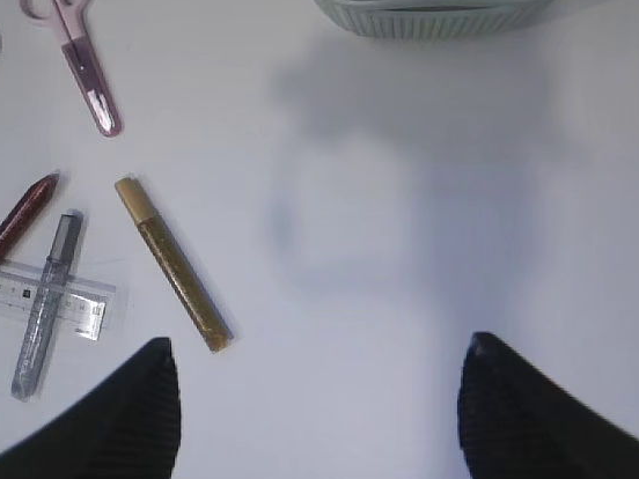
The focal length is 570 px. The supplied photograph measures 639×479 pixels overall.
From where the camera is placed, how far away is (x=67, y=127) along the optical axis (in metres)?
0.393

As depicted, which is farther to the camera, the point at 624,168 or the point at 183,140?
the point at 183,140

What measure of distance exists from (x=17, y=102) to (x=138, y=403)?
373 mm

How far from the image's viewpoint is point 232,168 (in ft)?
1.241

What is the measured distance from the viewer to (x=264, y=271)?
0.376 m

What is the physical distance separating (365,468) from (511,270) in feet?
0.516

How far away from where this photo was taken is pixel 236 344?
1.246ft

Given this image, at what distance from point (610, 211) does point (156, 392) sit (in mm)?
322

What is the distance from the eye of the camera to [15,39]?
39.7 centimetres

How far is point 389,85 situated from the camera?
0.364 m

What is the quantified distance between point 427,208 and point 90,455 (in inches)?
12.03

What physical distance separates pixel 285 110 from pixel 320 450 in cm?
22.4

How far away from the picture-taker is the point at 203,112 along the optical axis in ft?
1.248

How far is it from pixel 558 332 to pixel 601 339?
2.5 cm

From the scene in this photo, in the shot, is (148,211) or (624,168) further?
(148,211)

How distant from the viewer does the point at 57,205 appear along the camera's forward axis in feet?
1.297

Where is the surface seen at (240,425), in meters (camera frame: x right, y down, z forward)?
(-0.053, 0.123, 0.381)

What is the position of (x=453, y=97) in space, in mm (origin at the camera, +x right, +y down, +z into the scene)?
(84, -90, 358)

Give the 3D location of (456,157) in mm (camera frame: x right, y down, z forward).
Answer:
(87, -52, 358)

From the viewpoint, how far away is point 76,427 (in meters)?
0.083
